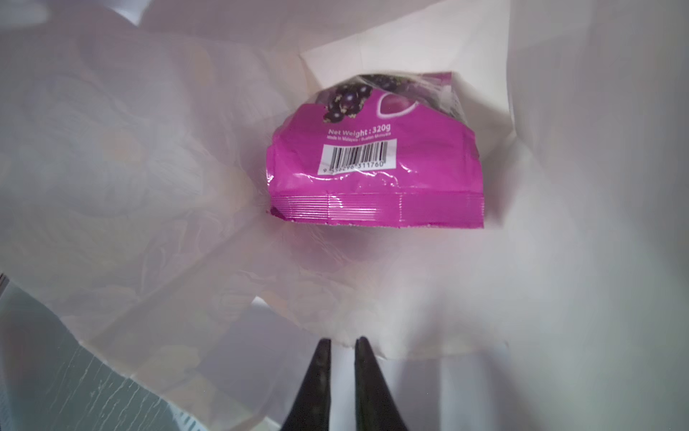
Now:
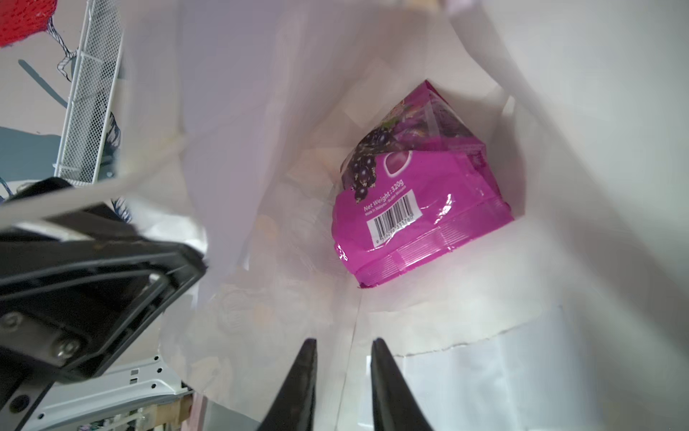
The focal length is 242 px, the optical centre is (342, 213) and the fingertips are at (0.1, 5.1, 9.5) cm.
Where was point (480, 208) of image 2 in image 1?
[460, 196]
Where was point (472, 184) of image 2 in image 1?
[467, 166]
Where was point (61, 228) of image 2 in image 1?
out of view
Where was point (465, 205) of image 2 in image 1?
[447, 184]
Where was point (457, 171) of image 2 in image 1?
[459, 145]
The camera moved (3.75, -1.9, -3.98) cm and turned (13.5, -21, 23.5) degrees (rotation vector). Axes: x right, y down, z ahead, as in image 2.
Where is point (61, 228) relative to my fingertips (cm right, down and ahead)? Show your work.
In image 1: out of view, so can't triangulate
Estimated depth ≈ 9.1 cm
Right of the camera = (x − centre x) × depth / focal length = (61 − 342) × 9.1 / 242 = -10.6 cm
Down from the camera = (y − centre y) × depth / focal length = (228 − 213) × 9.1 / 242 = 0.6 cm
Offset = (right, down, depth) − fingertips = (-10.6, 0.6, 9.1) − (0.1, 5.1, 9.5) = (-10.7, -4.5, -0.4) cm
Between the fingers? no
